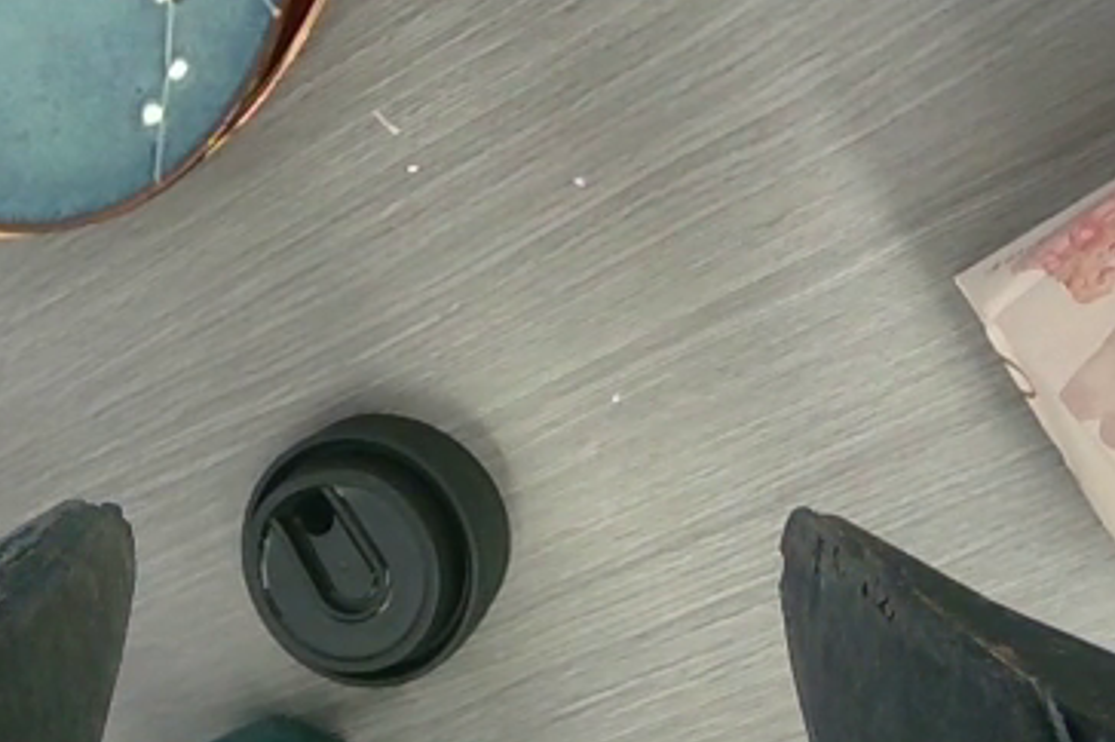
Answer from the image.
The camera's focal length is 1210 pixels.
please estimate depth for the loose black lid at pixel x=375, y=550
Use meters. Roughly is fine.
0.39 metres

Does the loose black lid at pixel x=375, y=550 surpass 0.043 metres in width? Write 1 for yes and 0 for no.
1

